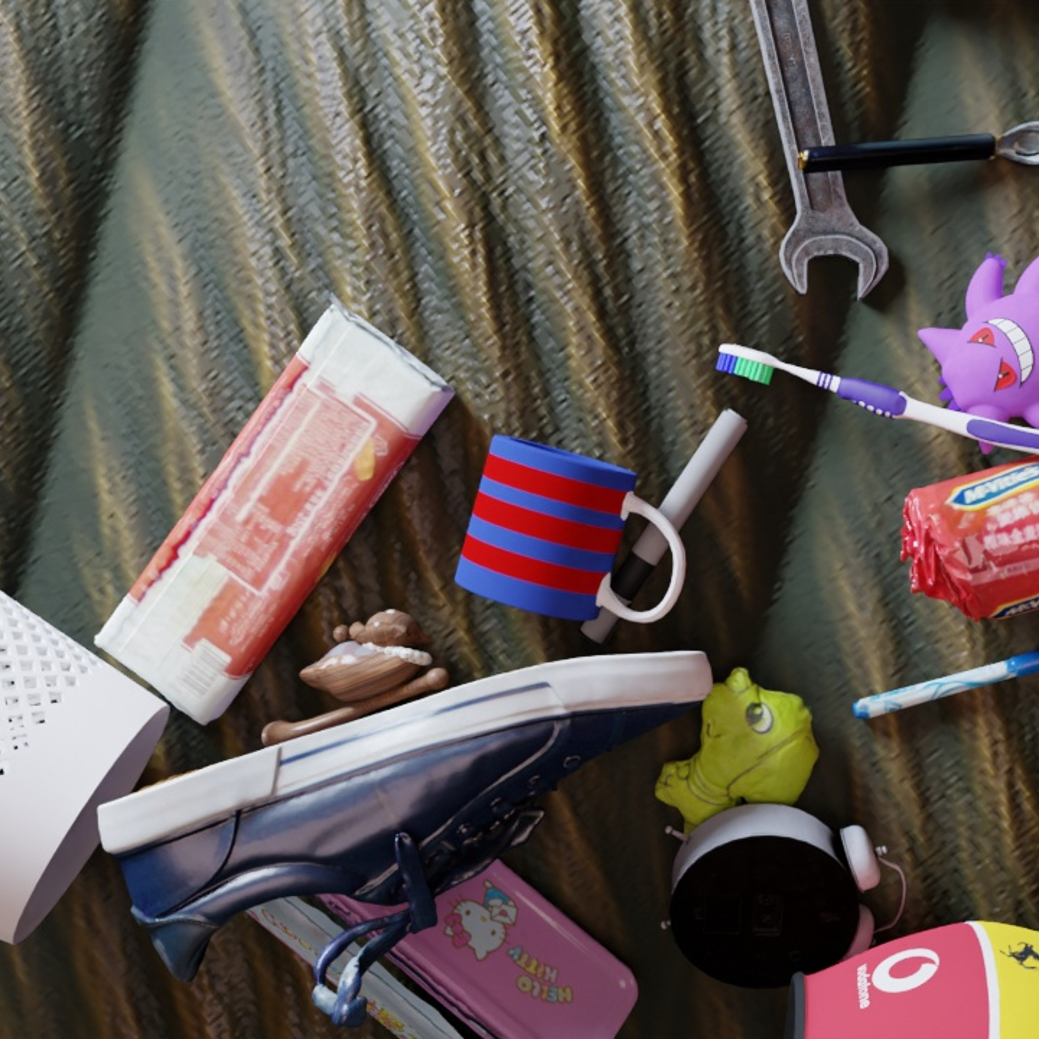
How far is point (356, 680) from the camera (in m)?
0.674
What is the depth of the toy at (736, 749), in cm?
68.5
